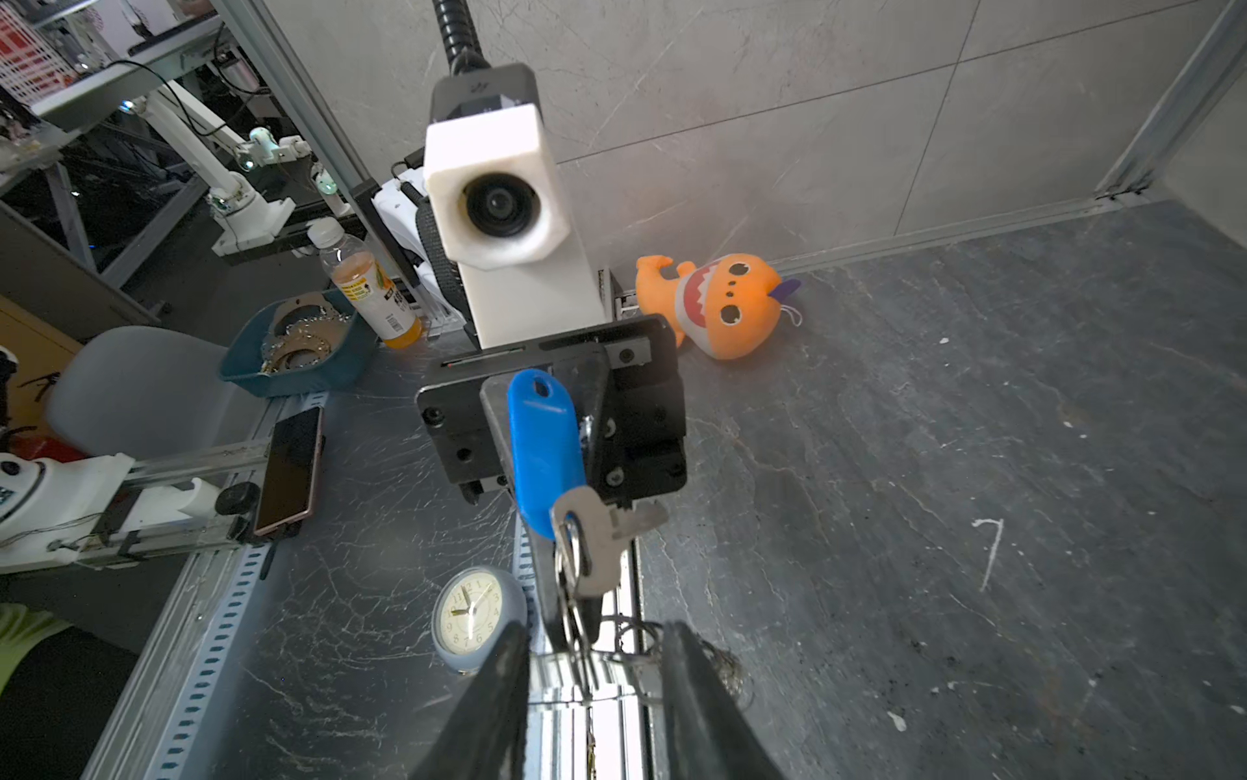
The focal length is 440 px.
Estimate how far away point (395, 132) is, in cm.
54.7
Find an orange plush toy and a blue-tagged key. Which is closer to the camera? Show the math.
Orange plush toy: at (721, 304), depth ~ 50.1 cm
Blue-tagged key: at (547, 464), depth ~ 12.5 cm
Depths: 12.5 < 50.1
Closer to the camera: blue-tagged key
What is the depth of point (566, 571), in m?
0.110
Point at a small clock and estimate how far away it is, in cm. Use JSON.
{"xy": [482, 602], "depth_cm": 40.9}
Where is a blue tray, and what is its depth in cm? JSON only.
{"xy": [340, 369], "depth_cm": 65.3}
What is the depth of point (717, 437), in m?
0.503
